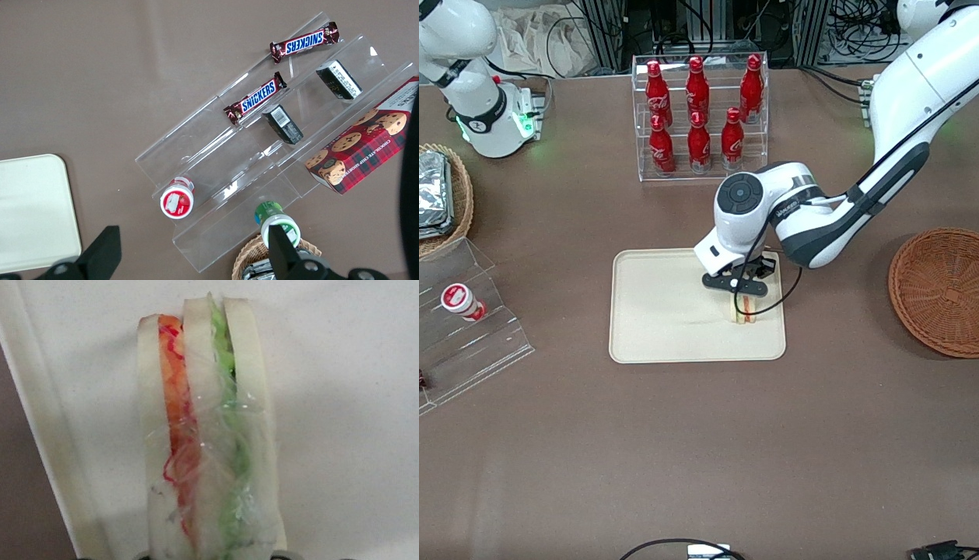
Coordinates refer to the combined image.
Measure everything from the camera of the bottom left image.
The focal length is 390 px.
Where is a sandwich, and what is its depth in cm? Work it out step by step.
Pixel: (203, 464)
Edges: (147, 474), (274, 465)
Size in the image = √((274 − 147)² + (474 − 465)²) = 127 px
Actual size ≈ 4.1 cm
Distance = focal length × actual size ÷ size in the image = 390 × 4.1 ÷ 127 = 12.6 cm
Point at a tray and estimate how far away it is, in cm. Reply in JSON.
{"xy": [413, 363], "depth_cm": 18.0}
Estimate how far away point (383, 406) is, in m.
0.185
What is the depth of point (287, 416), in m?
0.188
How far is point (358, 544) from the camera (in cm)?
19.9
